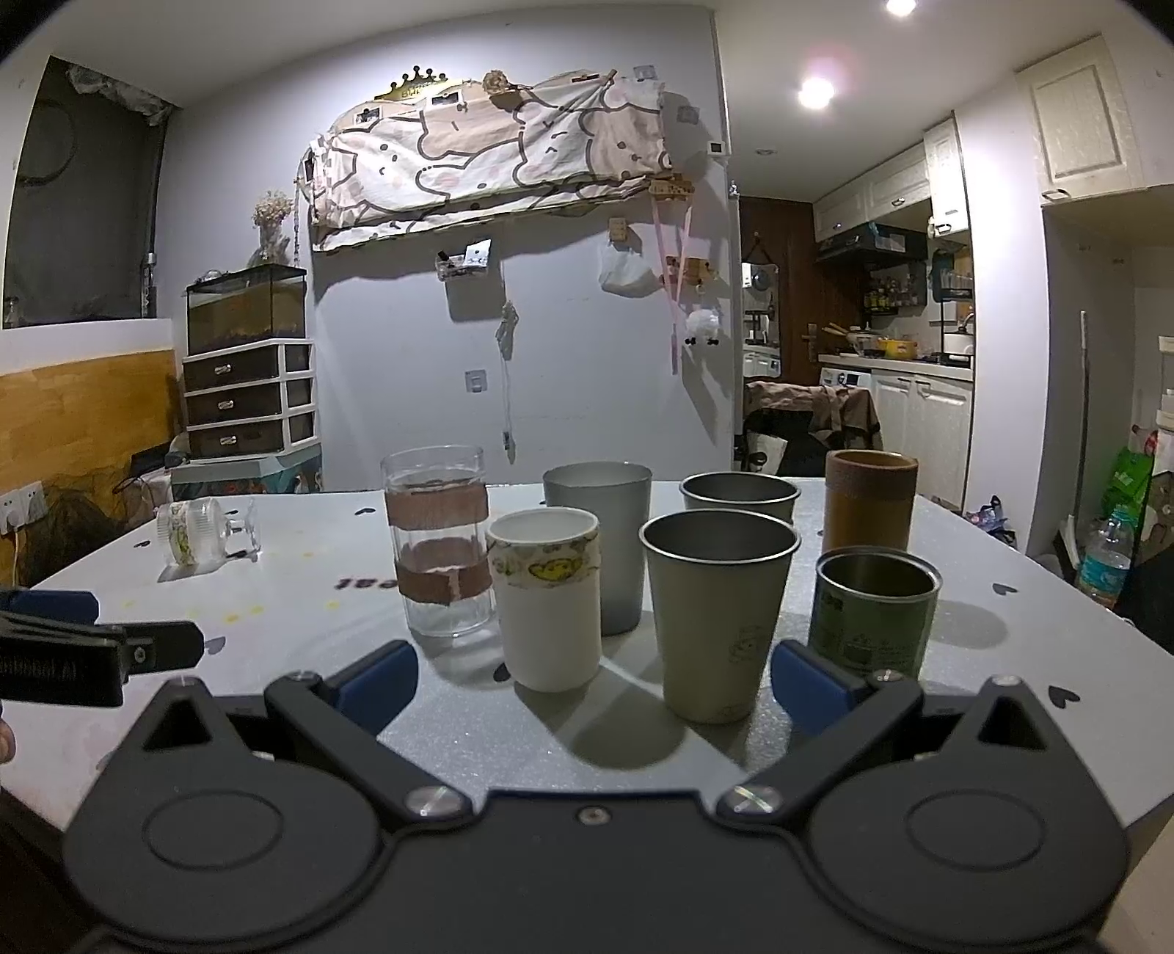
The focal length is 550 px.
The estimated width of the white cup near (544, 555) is 2.1 inches.
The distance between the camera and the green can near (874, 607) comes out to 9.2 inches.
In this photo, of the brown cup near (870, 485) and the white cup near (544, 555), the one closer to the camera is the white cup.
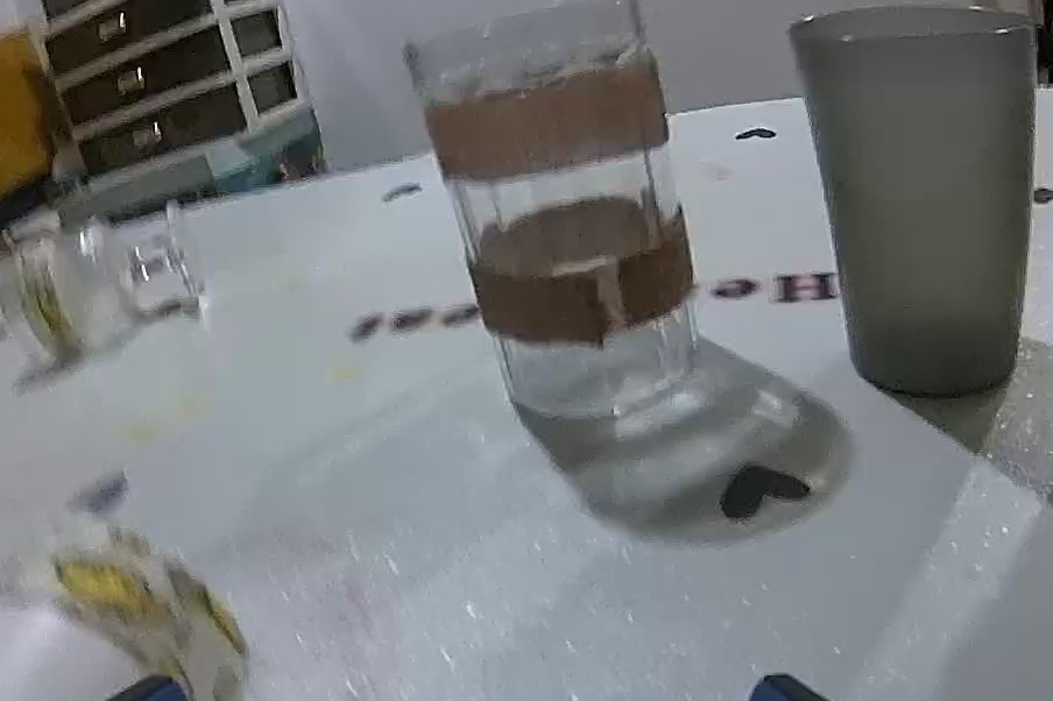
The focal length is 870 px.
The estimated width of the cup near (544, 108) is 2.6 inches.
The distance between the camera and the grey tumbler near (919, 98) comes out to 7.0 inches.
